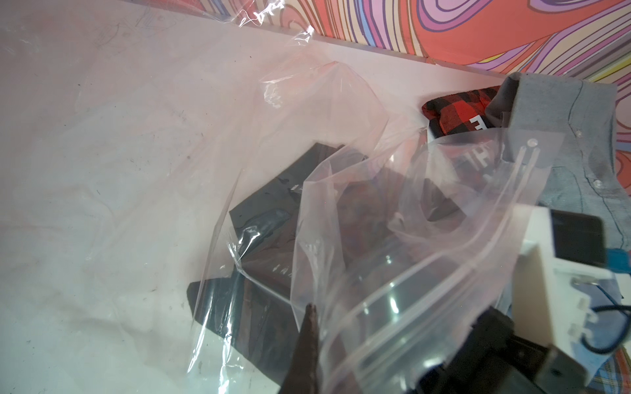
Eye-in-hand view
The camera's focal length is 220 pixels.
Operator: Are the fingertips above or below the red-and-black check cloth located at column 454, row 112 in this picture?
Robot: below
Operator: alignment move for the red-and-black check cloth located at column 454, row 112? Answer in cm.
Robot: right by 25.0 and up by 3.2
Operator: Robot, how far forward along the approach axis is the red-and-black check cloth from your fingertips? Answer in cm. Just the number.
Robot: 35.4
